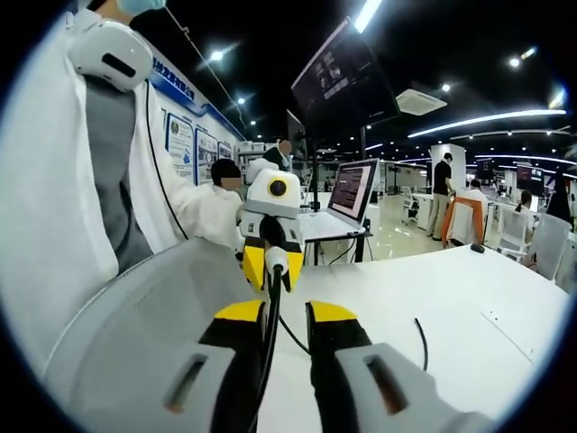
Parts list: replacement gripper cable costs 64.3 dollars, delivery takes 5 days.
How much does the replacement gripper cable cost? The replacement gripper cable costs 64.3 dollars.
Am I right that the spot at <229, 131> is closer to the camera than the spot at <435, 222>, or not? no
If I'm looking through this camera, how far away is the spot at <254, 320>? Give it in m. approx. 0.08 m
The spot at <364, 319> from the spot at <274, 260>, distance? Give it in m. approx. 0.35 m
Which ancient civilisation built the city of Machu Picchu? The Inca
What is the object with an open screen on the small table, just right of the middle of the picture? A laptop
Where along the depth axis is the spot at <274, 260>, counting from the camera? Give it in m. approx. 0.17 m
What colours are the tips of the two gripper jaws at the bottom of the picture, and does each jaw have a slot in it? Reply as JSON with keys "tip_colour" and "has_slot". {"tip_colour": "yellow", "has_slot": true}
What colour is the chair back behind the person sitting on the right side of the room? Orange
